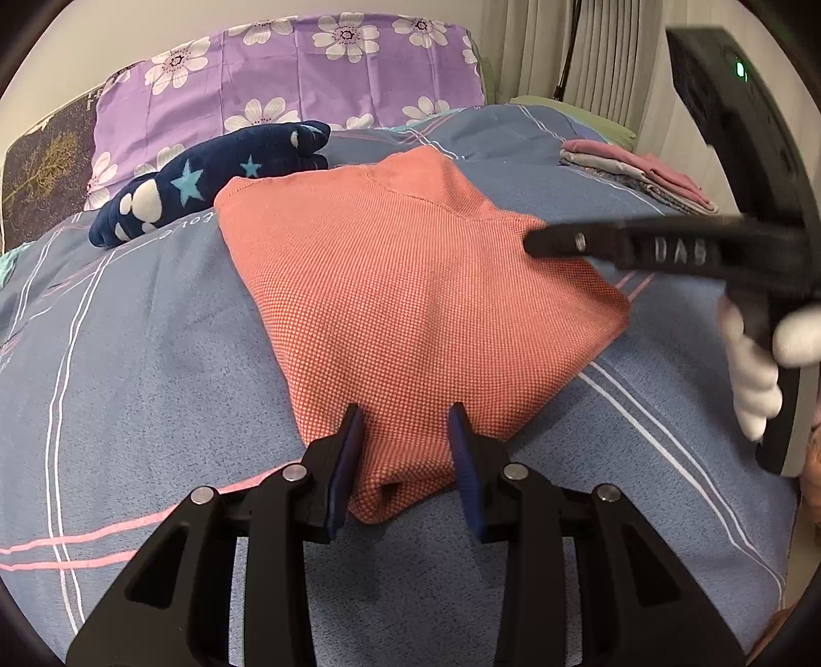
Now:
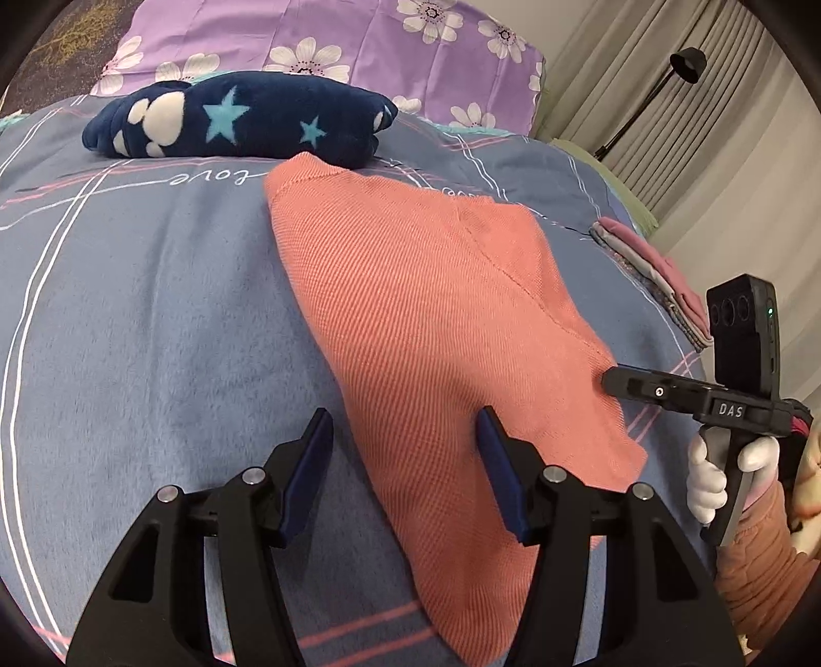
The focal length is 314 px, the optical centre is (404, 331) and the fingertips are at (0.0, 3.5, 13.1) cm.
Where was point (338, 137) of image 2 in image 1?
[270, 163]
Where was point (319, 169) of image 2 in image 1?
[244, 183]
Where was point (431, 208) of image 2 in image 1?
[343, 178]
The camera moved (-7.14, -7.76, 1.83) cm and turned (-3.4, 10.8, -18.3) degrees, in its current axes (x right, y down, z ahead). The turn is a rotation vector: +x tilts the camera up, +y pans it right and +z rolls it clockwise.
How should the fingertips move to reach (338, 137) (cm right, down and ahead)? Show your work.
In image 1: (270, 163)
Lens distortion: too large to triangulate
Estimated depth ≈ 23.1 cm
Right of the camera ≈ -5.8 cm
Down from the camera ≈ -16.9 cm
From the fingertips = (right, down, depth) − fingertips = (-5.8, -16.9, 23.1) − (0.0, 3.5, 13.1) = (-5.8, -20.4, 10.0) cm
Would the fingertips close on that exact spot? no
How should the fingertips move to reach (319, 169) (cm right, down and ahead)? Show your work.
In image 1: (244, 183)
Lens distortion: too large to triangulate
Estimated depth ≈ 15.9 cm
Right of the camera ≈ -4.9 cm
Down from the camera ≈ -9.4 cm
From the fingertips = (right, down, depth) − fingertips = (-4.9, -9.4, 15.9) − (0.0, 3.5, 13.1) = (-4.9, -12.9, 2.8) cm
Would the fingertips close on that exact spot? no
